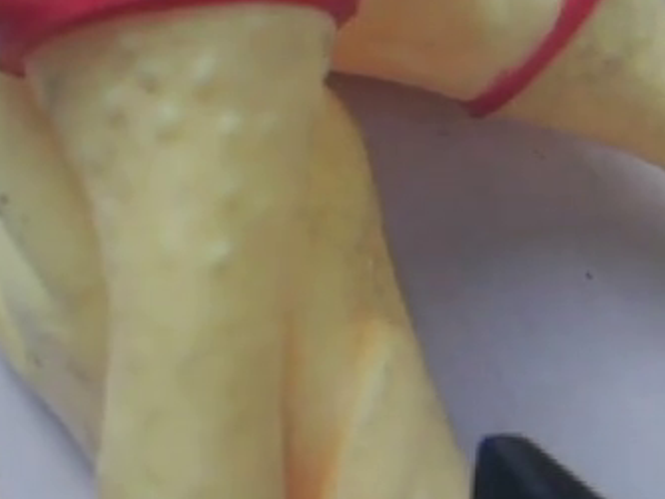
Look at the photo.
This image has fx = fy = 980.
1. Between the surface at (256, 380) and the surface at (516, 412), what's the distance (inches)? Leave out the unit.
5.0
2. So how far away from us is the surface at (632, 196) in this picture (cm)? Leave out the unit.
24.7
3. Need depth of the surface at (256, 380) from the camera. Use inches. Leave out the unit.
4.6
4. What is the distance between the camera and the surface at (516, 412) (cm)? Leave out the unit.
23.1
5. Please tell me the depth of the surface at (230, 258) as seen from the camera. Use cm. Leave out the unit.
11.3
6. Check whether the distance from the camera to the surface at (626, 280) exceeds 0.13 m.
yes
